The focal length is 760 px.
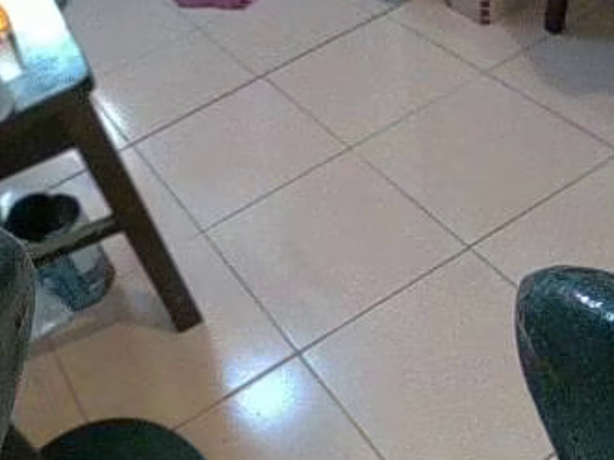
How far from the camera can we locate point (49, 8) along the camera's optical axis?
819 mm

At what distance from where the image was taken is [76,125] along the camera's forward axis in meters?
0.739

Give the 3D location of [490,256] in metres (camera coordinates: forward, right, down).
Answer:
(1.032, 0.240, 0.035)

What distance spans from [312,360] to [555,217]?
384mm

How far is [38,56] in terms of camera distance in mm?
752

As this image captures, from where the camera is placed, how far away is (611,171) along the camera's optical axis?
1.097 meters

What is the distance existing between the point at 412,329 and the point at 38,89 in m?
0.539

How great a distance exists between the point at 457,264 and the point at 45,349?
57.8 cm

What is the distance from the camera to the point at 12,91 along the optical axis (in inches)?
28.10

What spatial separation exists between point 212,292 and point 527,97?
0.585 metres

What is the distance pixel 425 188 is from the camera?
1129mm

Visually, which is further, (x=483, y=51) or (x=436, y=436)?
(x=483, y=51)

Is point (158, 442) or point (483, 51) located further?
point (483, 51)

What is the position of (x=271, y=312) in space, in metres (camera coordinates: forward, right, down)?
(1.024, -0.049, 0.111)

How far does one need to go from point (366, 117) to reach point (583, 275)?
1174 mm

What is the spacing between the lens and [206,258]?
1.105m

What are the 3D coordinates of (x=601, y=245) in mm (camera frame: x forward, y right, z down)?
(1016, 376, 20)

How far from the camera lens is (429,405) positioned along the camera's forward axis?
909 mm

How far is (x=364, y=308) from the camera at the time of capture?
1007mm

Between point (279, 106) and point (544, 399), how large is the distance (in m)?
1.235
